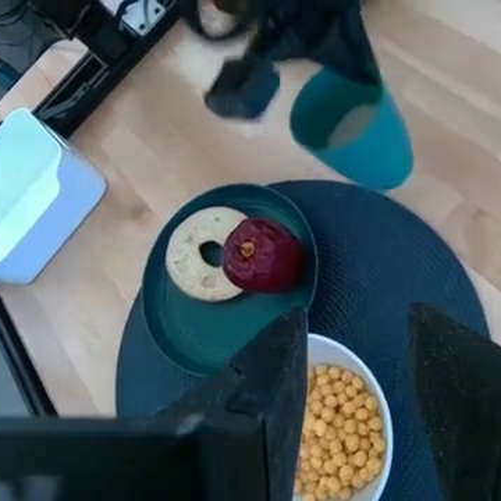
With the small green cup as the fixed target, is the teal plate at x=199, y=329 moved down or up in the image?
up

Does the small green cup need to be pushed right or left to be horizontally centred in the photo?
left

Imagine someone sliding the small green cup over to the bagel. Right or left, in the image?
left

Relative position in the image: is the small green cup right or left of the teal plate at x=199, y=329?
right

